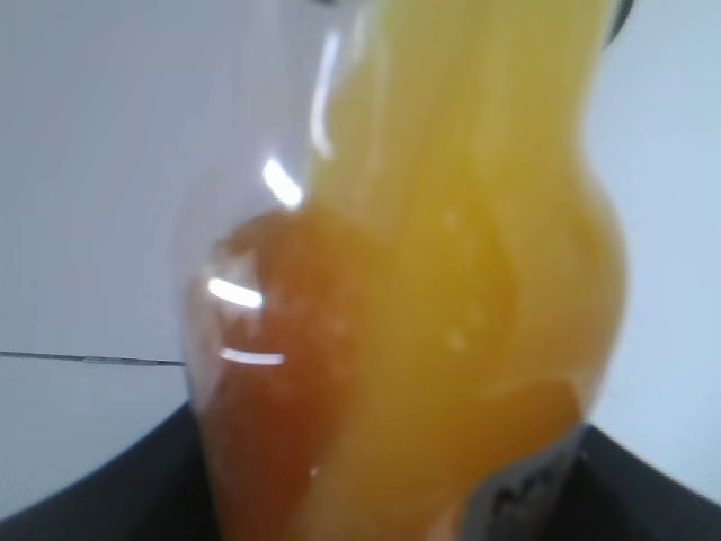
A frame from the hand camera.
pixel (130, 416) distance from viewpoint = 37.0 centimeters.
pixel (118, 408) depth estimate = 36.8 centimeters.
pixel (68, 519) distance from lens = 6.4 centimeters.
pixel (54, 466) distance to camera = 36.3 centimeters.
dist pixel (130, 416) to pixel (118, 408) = 0.9 centimeters.
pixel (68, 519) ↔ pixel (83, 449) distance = 35.2 centimeters.
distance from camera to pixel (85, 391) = 36.2 centimeters.
